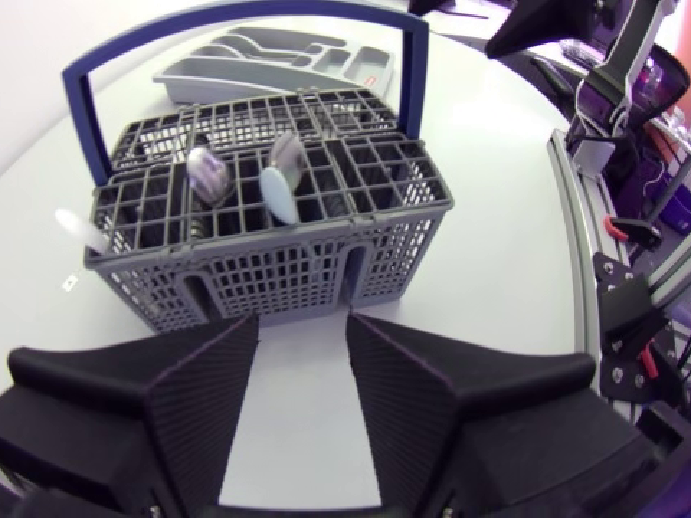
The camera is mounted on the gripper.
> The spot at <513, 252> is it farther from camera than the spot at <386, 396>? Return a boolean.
true
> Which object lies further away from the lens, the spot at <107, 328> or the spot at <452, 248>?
the spot at <452, 248>
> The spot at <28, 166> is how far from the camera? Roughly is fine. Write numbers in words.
thirty-four centimetres
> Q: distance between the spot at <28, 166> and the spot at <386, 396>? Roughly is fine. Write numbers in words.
sixty-three centimetres
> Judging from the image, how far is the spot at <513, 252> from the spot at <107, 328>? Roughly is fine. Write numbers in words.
forty-one centimetres
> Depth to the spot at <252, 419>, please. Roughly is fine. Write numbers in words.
twenty-one centimetres
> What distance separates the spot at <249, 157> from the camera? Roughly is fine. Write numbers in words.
nineteen centimetres
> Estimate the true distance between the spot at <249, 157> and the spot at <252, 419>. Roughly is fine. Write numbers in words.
eighteen centimetres
